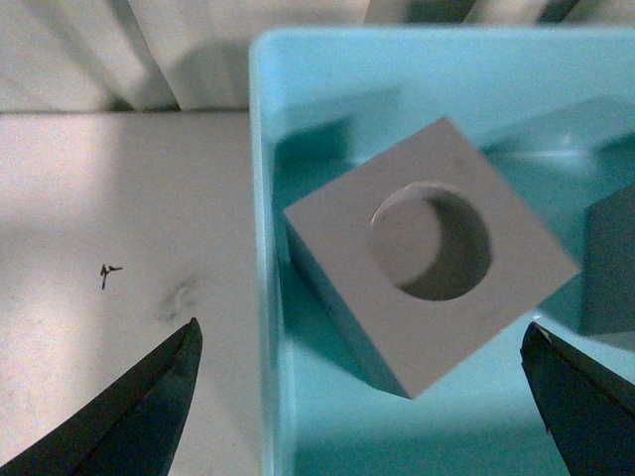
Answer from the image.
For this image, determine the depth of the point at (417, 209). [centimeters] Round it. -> 17
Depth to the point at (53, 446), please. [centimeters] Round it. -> 6
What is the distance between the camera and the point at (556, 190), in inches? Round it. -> 11
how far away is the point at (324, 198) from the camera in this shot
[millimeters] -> 167
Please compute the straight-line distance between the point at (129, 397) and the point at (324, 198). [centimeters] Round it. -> 11
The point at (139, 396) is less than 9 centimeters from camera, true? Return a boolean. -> true
